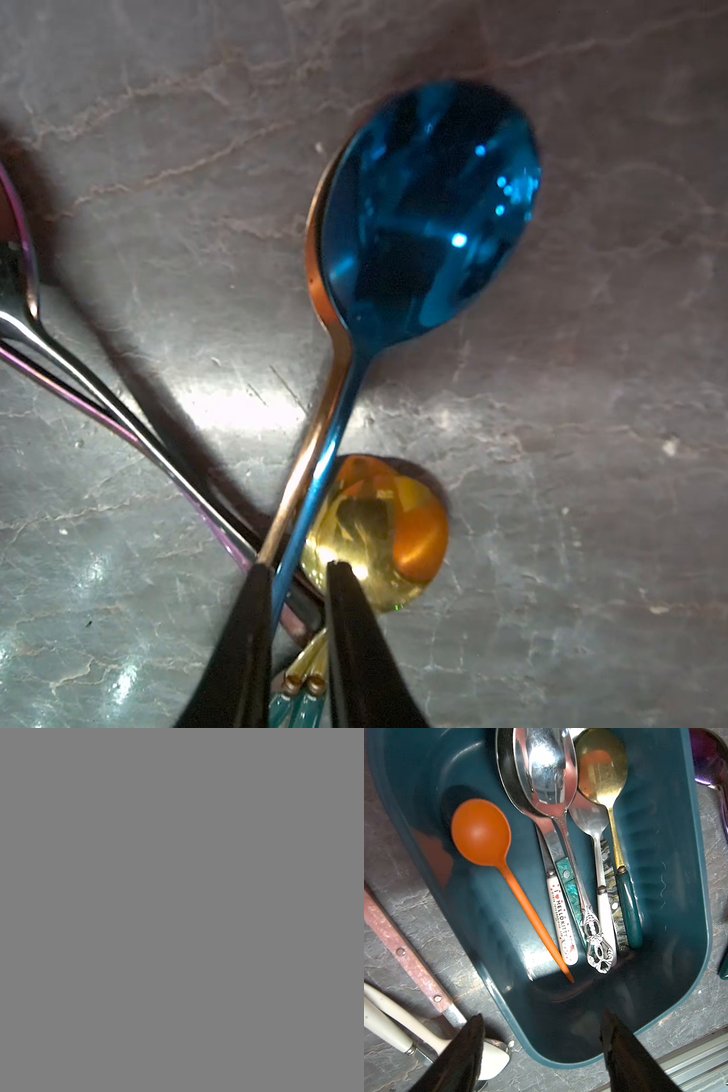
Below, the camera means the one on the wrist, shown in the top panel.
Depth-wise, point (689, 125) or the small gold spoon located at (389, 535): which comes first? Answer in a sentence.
Between point (689, 125) and the small gold spoon located at (389, 535), the lens is nearest to point (689, 125).
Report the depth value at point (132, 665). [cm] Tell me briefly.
Point (132, 665) is at a depth of 17.7 cm.
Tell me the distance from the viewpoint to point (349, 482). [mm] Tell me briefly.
Point (349, 482) appears at a camera distance of 127 mm.
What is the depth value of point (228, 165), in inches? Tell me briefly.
Point (228, 165) is at a depth of 3.6 in.
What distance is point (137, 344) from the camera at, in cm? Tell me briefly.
The distance from the camera to point (137, 344) is 11.0 cm.
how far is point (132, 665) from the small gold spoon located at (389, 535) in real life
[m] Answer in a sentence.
Between the small gold spoon located at (389, 535) and point (132, 665), the distance is 0.148 m.
